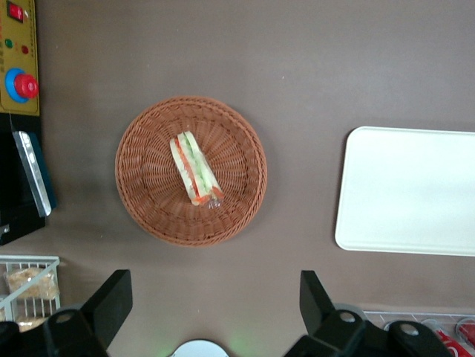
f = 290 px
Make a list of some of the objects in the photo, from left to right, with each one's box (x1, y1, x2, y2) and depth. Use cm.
white wire basket: [0, 255, 60, 322]; 64.8 cm
black toaster oven: [0, 0, 56, 245]; 54.2 cm
packaged bread: [5, 267, 59, 300]; 62.1 cm
brown wicker basket: [116, 97, 267, 247]; 60.1 cm
wrapped sandwich: [170, 131, 223, 208]; 49.6 cm
white rectangular tray: [335, 126, 475, 256]; 60.4 cm

